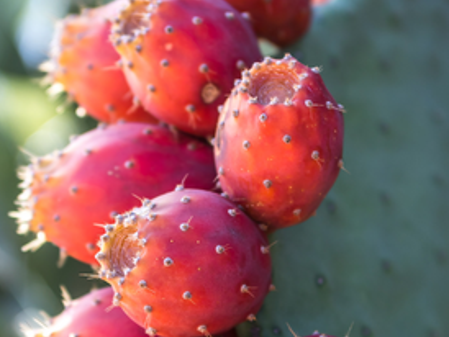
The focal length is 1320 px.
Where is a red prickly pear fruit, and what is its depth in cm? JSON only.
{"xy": [105, 182], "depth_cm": 44.6}
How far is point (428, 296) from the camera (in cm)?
53.0
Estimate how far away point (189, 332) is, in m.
0.415
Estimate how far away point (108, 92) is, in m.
0.481
